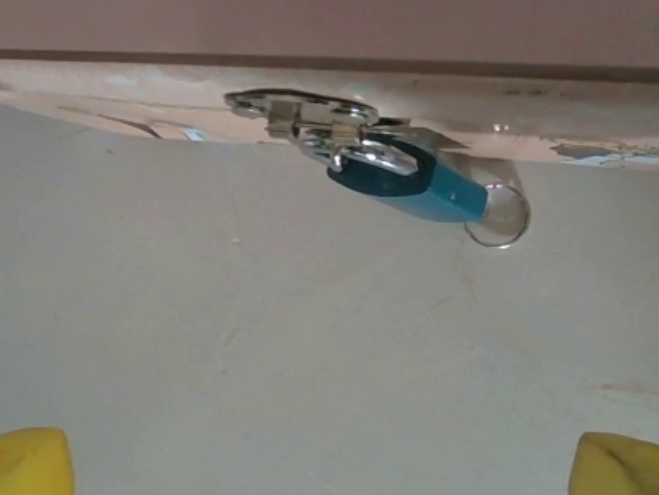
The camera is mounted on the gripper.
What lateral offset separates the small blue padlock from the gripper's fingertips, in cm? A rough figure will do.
Just about 2 centimeters to the right.

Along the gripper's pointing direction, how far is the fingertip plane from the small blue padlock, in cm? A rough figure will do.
About 4 centimeters, forward only.

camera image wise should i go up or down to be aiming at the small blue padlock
Up in the wrist-cam view.

